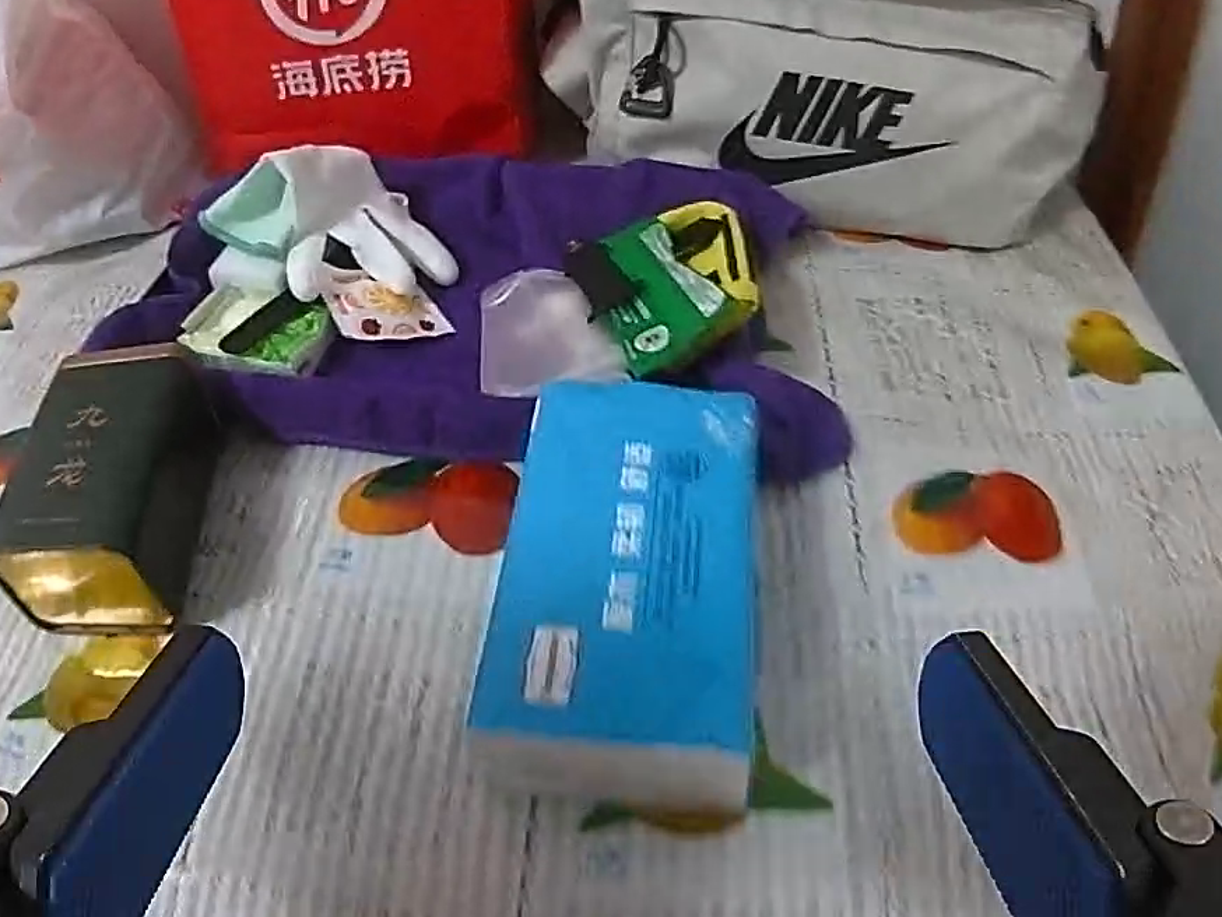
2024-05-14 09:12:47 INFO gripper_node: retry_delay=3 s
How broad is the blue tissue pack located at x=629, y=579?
8.7 centimeters.
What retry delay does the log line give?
The log line gives a retry delay of 3 s.
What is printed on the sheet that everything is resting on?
Fruit with green leaves and lines of writing
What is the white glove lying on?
The white glove is lying on the purple cloth.
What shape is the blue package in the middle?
A rectangular block
